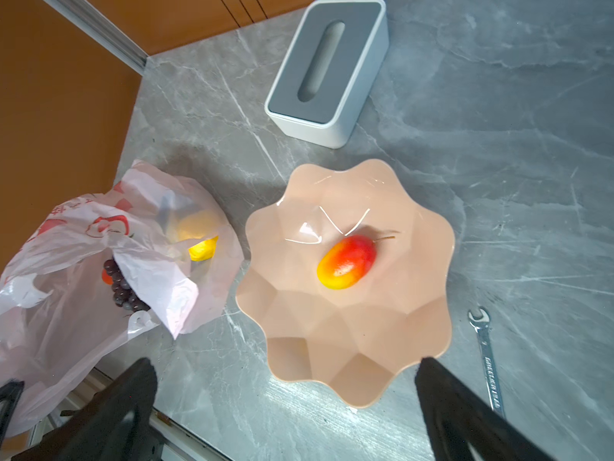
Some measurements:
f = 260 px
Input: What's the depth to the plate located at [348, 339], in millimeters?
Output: That's 318mm.
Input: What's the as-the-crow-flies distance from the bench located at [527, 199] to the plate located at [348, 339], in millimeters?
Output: About 244mm.
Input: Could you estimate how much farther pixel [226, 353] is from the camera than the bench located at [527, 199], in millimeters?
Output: I'd say 108mm.
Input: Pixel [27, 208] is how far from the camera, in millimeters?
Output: Around 517mm.
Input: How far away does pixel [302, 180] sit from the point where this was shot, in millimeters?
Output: Close to 340mm.
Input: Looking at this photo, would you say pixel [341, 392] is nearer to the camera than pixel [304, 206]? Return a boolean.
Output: true
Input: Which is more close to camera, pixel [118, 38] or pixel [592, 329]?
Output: Pixel [592, 329] is closer to the camera.
